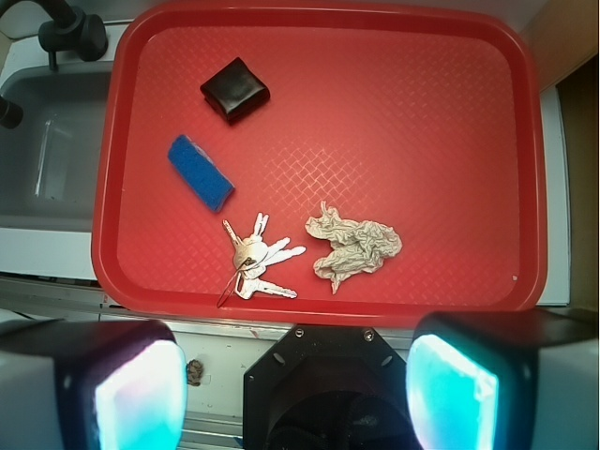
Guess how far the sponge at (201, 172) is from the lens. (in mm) 269 millimetres.
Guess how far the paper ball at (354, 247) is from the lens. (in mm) 258 millimetres.
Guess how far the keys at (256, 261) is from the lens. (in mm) 276 millimetres.
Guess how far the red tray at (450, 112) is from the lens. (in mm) 290 millimetres.
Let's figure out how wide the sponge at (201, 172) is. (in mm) Roughly 29 millimetres.
